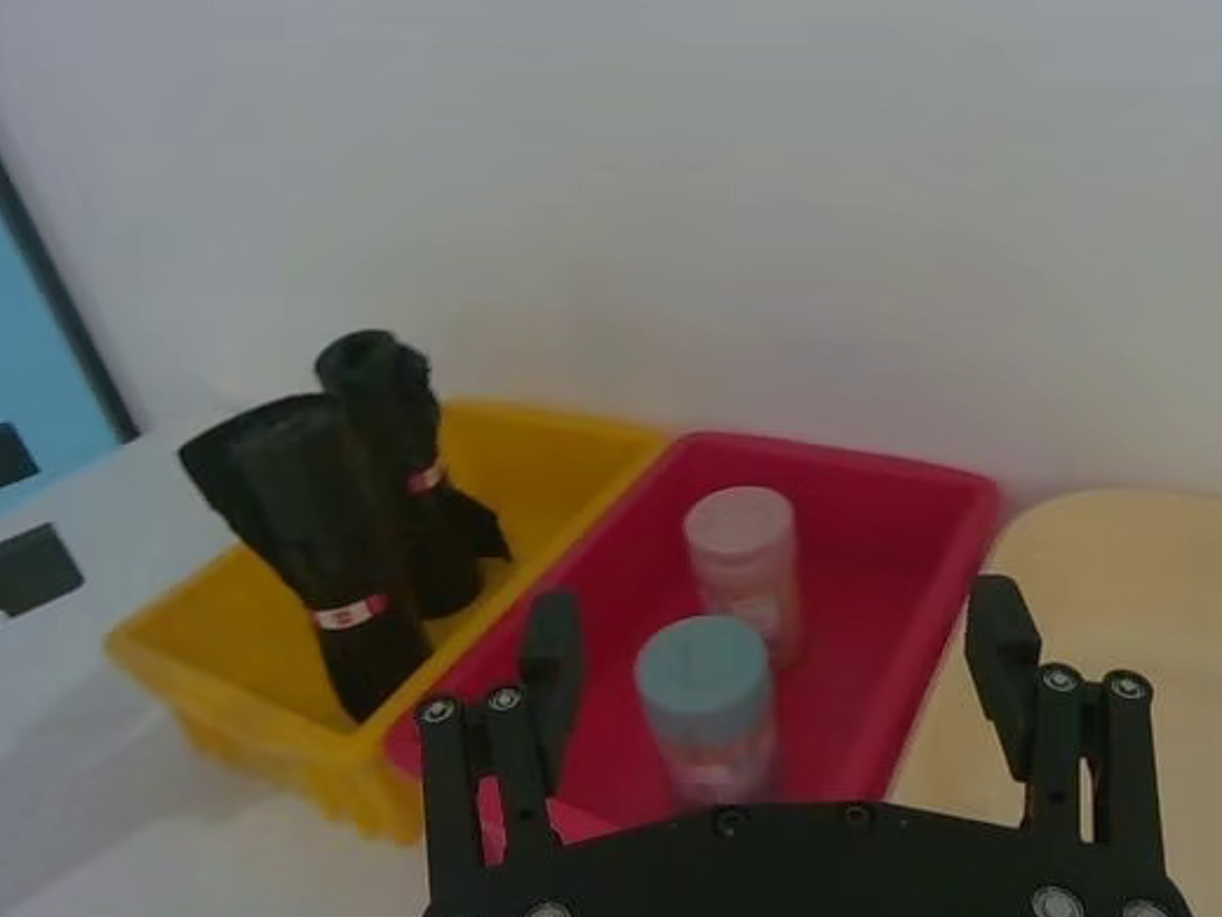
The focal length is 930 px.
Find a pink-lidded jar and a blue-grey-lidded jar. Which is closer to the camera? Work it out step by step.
Pink-lidded jar: pixel (741, 530), depth ~ 41.6 cm
Blue-grey-lidded jar: pixel (703, 671), depth ~ 34.2 cm
Comparison: 34.2 < 41.6
Closer to the camera: blue-grey-lidded jar
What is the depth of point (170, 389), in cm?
83.2
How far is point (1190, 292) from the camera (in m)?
0.373
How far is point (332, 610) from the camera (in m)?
0.409
